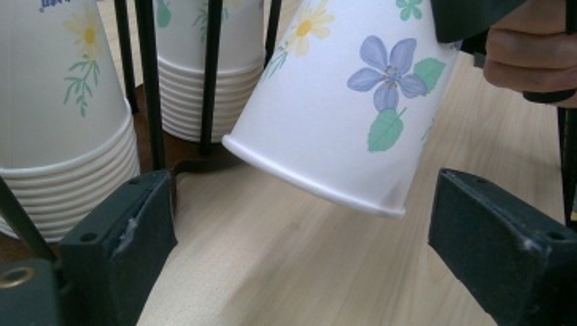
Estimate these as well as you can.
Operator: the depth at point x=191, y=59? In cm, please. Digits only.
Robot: 18.4
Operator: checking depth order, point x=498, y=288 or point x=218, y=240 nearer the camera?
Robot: point x=498, y=288
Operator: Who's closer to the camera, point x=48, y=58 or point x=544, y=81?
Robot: point x=48, y=58
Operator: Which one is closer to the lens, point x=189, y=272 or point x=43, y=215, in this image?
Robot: point x=43, y=215
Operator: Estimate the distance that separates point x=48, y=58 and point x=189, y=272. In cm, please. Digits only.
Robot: 11.2
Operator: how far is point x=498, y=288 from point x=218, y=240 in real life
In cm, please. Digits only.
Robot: 14.3
